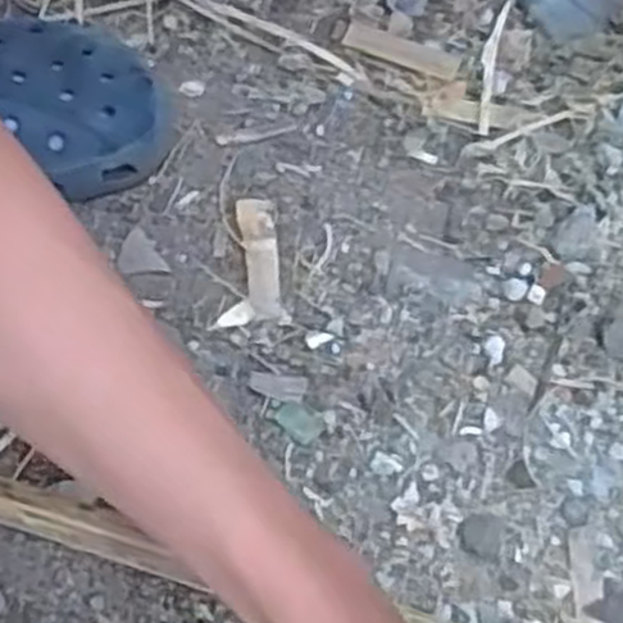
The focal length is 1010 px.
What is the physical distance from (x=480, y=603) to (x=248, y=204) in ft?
0.75

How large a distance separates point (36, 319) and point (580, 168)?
34.9cm

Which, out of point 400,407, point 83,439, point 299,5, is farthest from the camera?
point 299,5

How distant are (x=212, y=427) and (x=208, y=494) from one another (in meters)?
0.02

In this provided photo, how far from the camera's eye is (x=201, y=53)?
0.60m

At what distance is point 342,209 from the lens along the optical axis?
55.6 centimetres

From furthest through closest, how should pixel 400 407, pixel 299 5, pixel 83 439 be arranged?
pixel 299 5, pixel 400 407, pixel 83 439

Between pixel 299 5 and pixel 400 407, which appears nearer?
pixel 400 407

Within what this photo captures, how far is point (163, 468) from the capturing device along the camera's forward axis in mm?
348

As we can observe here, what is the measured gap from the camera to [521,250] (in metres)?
0.55

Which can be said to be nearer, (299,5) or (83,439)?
(83,439)

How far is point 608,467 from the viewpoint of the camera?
1.669 feet

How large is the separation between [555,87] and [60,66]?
28.3 centimetres

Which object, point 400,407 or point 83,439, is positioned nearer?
point 83,439

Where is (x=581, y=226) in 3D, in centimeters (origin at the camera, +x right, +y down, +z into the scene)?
(14.0, -4.6, 55.0)

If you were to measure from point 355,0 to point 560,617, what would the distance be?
0.36m

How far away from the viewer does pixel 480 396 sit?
1.686ft

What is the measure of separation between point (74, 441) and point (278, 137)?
275mm

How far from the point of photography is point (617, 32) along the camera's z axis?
611 mm

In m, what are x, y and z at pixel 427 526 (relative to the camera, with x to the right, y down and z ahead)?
(0.052, 0.098, 0.482)

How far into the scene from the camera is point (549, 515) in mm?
494

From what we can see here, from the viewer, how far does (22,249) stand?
13.03 inches

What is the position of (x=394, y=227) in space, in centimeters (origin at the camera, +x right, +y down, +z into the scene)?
(4.3, -4.6, 55.6)
